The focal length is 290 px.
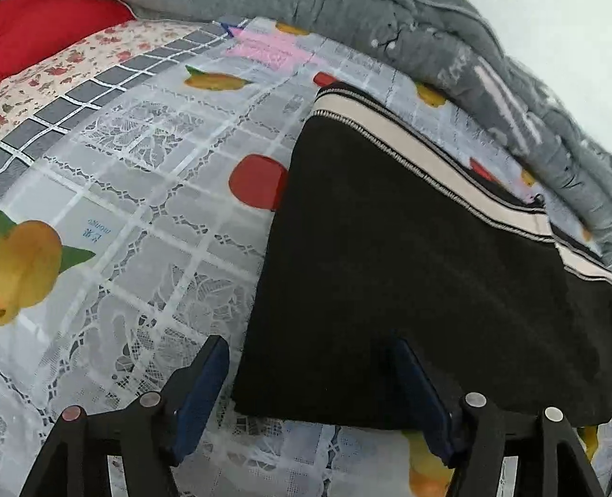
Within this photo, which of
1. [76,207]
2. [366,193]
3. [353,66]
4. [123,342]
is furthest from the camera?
[353,66]

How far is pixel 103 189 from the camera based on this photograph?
13.6 cm

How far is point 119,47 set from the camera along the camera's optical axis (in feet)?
0.825

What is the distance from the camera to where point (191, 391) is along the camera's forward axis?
0.073 m

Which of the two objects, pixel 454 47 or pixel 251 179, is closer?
pixel 251 179

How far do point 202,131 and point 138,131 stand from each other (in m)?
0.047

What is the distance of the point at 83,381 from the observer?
0.276 feet

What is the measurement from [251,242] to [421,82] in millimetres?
421

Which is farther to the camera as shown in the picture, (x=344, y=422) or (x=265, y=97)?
(x=265, y=97)

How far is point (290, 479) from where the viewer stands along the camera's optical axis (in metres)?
0.091

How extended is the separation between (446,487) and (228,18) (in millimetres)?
570

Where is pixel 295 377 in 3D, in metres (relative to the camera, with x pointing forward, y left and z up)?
(0.110, 0.004, -0.052)

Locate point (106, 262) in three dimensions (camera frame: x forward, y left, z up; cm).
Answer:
(11.5, 9.4, -0.5)

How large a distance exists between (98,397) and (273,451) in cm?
7.4

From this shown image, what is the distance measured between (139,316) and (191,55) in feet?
0.999

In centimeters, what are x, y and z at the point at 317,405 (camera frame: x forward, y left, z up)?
(10.8, -0.4, -6.4)

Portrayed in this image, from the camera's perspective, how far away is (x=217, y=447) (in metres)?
0.090

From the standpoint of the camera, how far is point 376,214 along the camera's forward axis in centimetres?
16.5

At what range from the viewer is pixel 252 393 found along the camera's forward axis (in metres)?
0.104

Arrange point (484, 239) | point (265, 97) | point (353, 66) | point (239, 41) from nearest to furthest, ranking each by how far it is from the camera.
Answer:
point (484, 239) → point (265, 97) → point (239, 41) → point (353, 66)

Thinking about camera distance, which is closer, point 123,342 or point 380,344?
point 123,342

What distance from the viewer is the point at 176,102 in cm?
20.3

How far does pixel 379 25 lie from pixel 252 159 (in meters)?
0.379
